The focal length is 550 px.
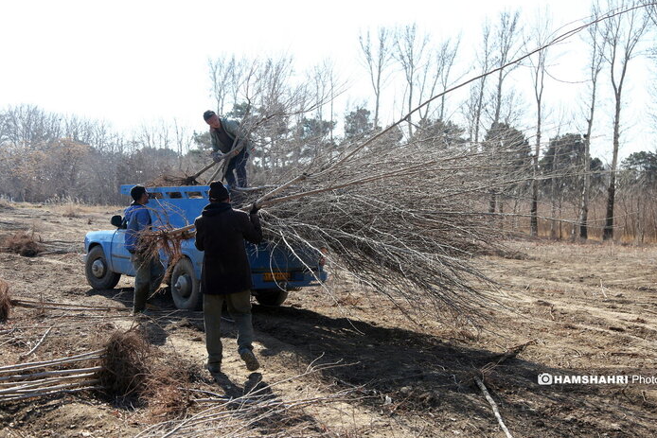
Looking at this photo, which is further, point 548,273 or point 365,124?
point 548,273

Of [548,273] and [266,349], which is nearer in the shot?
[266,349]

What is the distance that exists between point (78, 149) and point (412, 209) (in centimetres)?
4611

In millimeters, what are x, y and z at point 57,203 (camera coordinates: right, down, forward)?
(-17106, -957, 34814)

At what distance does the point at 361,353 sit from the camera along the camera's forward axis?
5.57m

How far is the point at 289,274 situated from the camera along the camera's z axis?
6.88 metres

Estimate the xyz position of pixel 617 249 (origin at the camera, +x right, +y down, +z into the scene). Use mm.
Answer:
(9078, 950, 17426)

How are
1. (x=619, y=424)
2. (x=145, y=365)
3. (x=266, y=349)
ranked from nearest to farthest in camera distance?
(x=619, y=424)
(x=145, y=365)
(x=266, y=349)

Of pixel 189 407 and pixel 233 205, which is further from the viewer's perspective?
pixel 233 205

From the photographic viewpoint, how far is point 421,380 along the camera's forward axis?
4.71 metres

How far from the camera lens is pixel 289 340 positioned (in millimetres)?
6226

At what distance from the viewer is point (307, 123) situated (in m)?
9.01

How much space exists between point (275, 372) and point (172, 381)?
38.4 inches

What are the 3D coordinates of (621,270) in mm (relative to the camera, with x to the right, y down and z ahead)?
(6439, 1123, 12203)

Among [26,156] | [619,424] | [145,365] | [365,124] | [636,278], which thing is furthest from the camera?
[26,156]

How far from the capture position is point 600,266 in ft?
42.7

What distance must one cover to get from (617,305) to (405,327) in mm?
3824

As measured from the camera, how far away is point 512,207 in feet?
19.8

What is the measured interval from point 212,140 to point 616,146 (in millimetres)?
21387

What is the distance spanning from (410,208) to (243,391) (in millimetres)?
2484

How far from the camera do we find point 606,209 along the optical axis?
990 inches

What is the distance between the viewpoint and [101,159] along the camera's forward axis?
51773mm

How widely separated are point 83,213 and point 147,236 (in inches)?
910
